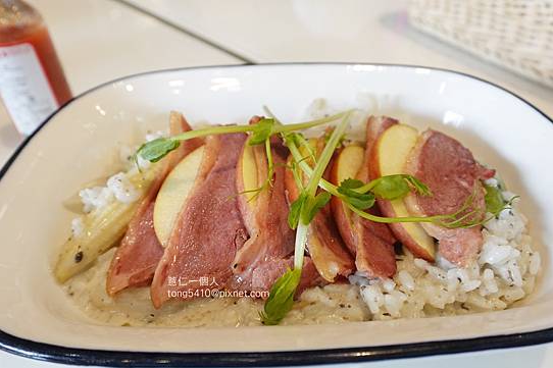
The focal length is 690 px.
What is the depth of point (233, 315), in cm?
24.4
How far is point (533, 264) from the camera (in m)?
0.249
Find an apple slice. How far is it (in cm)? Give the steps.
Location: (396, 164)
Edges: (387, 129), (416, 256)
Size in the image = sqrt((416 - 387)^2 + (256 - 129)^2) = 130 px
True size: about 5.1 cm
Distance from the camera = focal length * true size / size in the image = 690 * 5.1 / 130 = 27.1 cm
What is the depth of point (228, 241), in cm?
25.5
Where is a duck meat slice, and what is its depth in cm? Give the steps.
Location: (141, 225)
Edges: (116, 293), (184, 117)
Size in the image = sqrt((184 - 116)^2 + (293 - 117)^2) = 189 px
True size: about 7.0 cm
Distance from the camera = focal length * true size / size in the image = 690 * 7.0 / 189 = 25.6 cm
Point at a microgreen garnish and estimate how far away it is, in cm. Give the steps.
Location: (303, 220)
Edges: (272, 324), (344, 114)
Size in the image = sqrt((344 - 272)^2 + (324 - 114)^2) = 222 px
True size: about 7.7 cm
Distance from the camera = focal length * true size / size in the image = 690 * 7.7 / 222 = 23.9 cm
